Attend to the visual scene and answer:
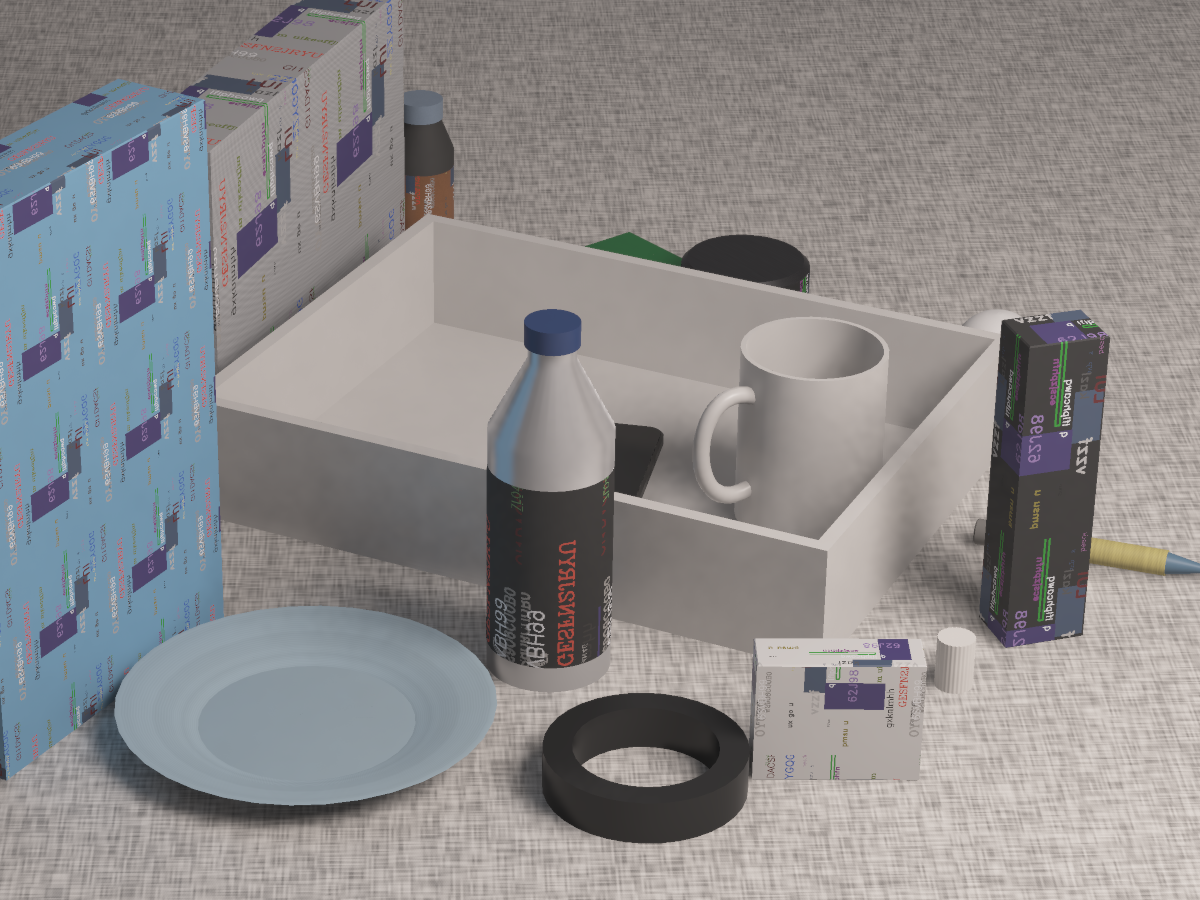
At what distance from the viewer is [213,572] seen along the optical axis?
1.96 metres

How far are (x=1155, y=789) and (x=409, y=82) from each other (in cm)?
106.8

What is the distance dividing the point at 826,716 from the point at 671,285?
47.5 cm

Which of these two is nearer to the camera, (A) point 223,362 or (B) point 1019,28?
(A) point 223,362

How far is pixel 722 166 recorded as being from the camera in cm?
257.1

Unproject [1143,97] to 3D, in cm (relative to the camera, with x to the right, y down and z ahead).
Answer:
(41.3, -26.8, 270.5)

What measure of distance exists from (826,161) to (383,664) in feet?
2.58

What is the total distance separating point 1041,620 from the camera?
6.452 feet

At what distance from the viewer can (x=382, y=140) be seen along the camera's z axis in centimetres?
231.8

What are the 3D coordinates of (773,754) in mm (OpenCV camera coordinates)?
(90, 157, 1836)

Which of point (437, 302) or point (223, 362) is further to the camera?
point (437, 302)

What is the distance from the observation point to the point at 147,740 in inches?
72.47

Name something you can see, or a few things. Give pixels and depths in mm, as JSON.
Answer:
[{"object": "box", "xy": [1043, 477], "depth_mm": 1923}, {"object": "bottle", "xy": [550, 517], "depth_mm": 1869}]

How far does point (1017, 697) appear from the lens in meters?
1.92

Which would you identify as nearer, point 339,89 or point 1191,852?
point 1191,852

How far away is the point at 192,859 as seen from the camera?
69.69 inches

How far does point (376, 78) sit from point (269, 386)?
0.26 m

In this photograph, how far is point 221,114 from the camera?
6.924 ft
